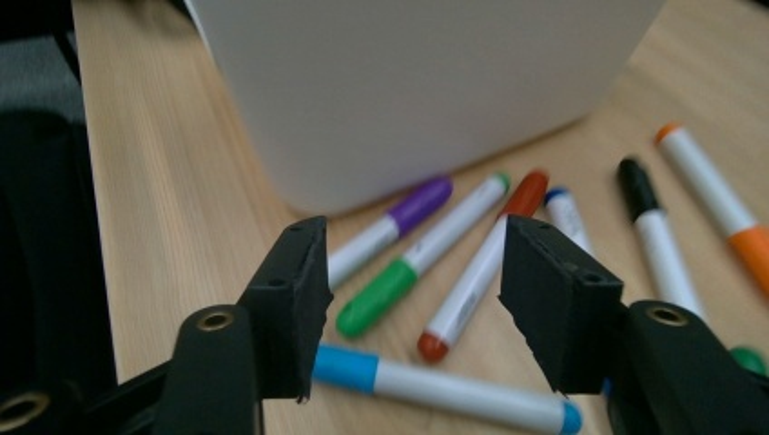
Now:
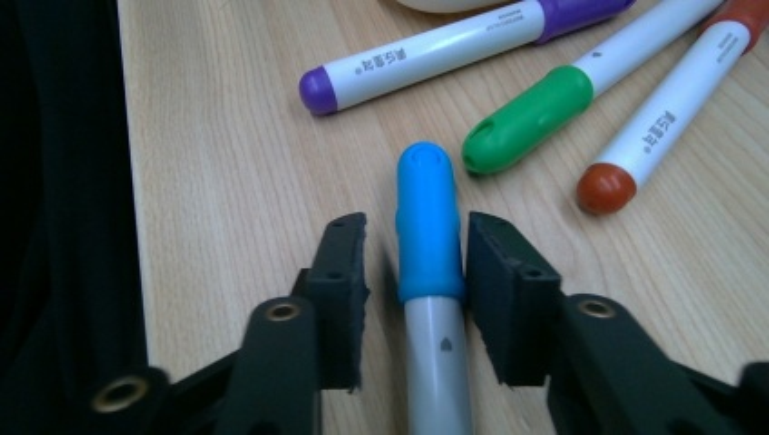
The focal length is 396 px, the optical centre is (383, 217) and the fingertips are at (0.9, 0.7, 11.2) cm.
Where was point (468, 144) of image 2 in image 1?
[338, 320]
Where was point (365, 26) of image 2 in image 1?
[277, 225]
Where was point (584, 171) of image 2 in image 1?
[420, 335]
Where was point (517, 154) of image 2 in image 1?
[373, 321]
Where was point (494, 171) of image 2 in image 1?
[359, 332]
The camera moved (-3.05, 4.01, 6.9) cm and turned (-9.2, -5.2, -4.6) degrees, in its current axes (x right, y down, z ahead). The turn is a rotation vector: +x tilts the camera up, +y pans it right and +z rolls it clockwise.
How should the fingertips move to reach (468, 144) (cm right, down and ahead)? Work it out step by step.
In image 1: (338, 320)
Lens distortion: small
Corrected for the turn = (338, 320) rotated by (9.2, 5.2, 4.6) degrees = (370, 252)
Shift in y = 252 - 144 = 108 px
Pixels from centre = 252 - 217 = 35 px
Depth = (focal length × move down - pixels from centre × move ahead) / shift = (396 × 4.01 - 35 × 6.9) / 108 = (1587.96 - 241.5) / 108 = 1346.46 / 108 = 12.5 cm
Right of the camera = (x - centre x) × depth / focal length = (468 - 383) × 12.5 / 396 = 2.7 cm
Down from the camera = (y - centre y) × depth / focal length = (144 - 217) × 12.5 / 396 = -2.3 cm
From the fingertips = (right, down, depth) - fingertips = (2.7, -2.3, 12.5) - (0.9, 0.7, 11.2) = (1.8, -3.0, 1.3) cm
Would closing now pinch that exact spot? no
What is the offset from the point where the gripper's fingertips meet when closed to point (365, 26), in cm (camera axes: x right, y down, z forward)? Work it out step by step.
In image 1: (277, 225)
Lens distortion: small
Corrected for the turn = (277, 225) rotated by (9.2, 5.2, 4.6) degrees = (316, 154)
Shift in y = 154 - 26 = 128 px
Pixels from centre = 154 - 217 = -63 px
Depth = (focal length × move down - pixels from centre × move ahead) / shift = (396 × 4.01 - (-63) × 6.9) / 128 = (1587.96 - (-434.7)) / 128 = 2022.66 / 128 = 15.8 cm
Right of the camera = (x - centre x) × depth / focal length = (365 - 383) × 15.8 / 396 = -0.7 cm
Down from the camera = (y - centre y) × depth / focal length = (26 - 217) × 15.8 / 396 = -7.6 cm
From the fingertips = (right, down, depth) - fingertips = (-0.7, -7.6, 15.8) - (0.9, 0.7, 11.2) = (-1.6, -8.3, 4.6) cm
Would closing now pinch that exact spot? no
